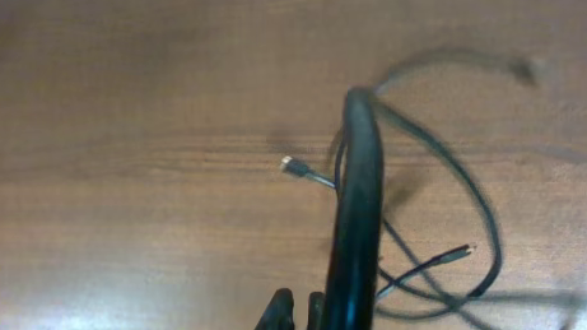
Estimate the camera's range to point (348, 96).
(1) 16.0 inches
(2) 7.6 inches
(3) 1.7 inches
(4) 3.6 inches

(1)

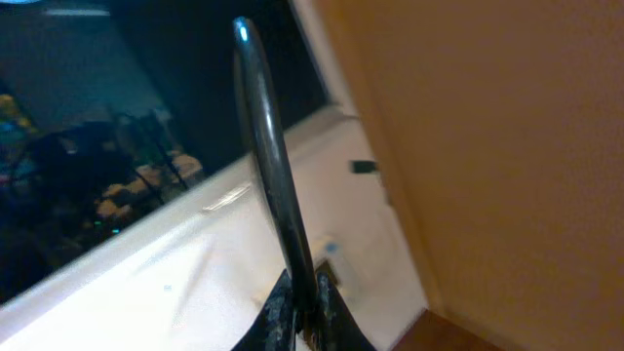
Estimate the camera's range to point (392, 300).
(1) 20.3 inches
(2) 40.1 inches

(1)

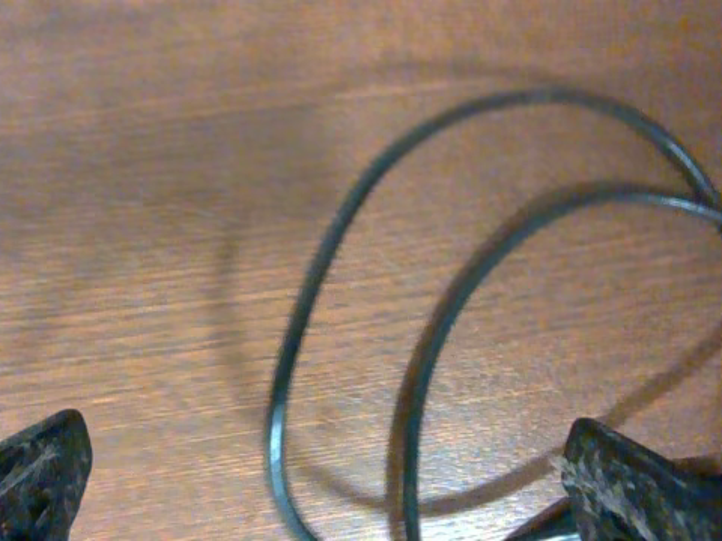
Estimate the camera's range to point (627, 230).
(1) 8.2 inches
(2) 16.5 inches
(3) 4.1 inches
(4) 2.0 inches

(1)

